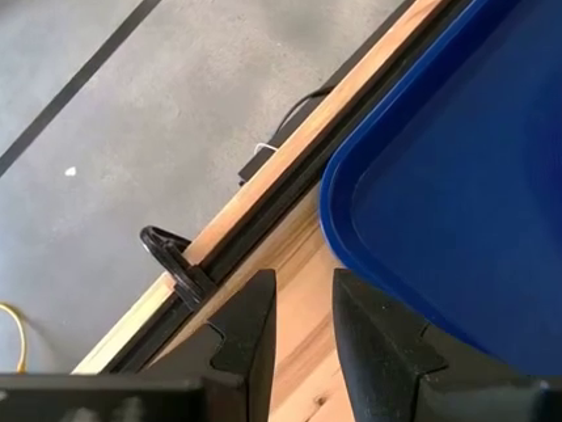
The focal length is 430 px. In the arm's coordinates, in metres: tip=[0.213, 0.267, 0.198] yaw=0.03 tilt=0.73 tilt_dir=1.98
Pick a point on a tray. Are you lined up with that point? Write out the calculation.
Tray: at (464, 223)
Spot straight below the gripper: (379, 332)
Error right in the image ≈ 0.063 m
Error up in the image ≈ 0.071 m
Image right, in the arm's axes = (cos(yaw), sin(yaw)) = (cos(0.03), sin(0.03)) = (1.000, 0.030)
Image up, in the arm's axes = (-sin(yaw), cos(yaw)) = (-0.030, 1.000)
Move = error right × image right + error up × image up = 0.063 × (1.000, 0.030) + 0.071 × (-0.030, 1.000) = (0.061, 0.073) m
Target = tip + move = (0.213, 0.267) + (0.061, 0.073) = (0.274, 0.340) m
Length of the move = √(0.061² + 0.073²) = 0.095 m
Lined up (within 0.02 m)? 0.095 ≥ 0.02, so no
